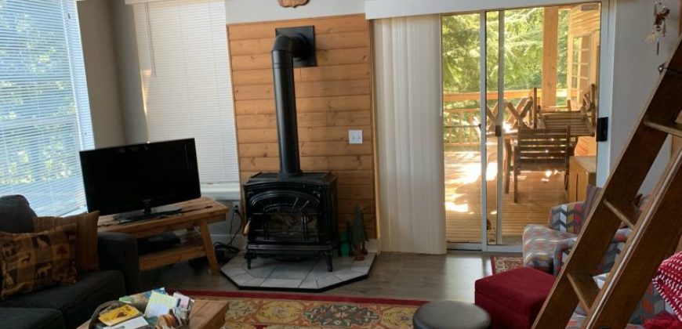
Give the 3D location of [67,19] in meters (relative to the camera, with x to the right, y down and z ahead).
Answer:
(-2.16, -1.14, 4.00)

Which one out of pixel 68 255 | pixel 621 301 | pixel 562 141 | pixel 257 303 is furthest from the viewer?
pixel 562 141

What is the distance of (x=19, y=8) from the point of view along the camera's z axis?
11.6ft

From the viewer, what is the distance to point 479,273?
12.7ft

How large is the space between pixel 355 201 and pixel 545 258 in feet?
5.54

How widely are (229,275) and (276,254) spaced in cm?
40

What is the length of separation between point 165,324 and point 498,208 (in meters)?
3.00

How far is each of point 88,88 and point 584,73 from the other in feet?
13.2

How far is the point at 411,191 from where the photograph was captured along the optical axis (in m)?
4.24

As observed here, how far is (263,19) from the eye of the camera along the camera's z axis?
13.6 ft

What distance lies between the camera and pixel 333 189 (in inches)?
158

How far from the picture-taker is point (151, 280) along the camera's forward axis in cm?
406

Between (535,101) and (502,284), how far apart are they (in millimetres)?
1995

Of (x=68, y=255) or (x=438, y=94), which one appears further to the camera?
(x=438, y=94)

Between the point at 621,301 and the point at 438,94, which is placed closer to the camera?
the point at 621,301

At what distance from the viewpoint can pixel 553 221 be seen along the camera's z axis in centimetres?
358

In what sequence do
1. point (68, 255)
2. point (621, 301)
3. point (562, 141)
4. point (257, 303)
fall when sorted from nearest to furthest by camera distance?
point (621, 301), point (68, 255), point (257, 303), point (562, 141)

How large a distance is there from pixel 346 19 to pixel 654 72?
7.47 ft

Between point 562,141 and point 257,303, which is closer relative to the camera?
point 257,303

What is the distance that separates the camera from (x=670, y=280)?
1.09 m

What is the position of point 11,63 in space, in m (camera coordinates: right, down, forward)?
(-2.24, -0.69, 3.45)

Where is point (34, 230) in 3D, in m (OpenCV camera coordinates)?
(-1.83, 0.40, 3.03)

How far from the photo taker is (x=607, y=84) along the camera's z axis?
384 centimetres
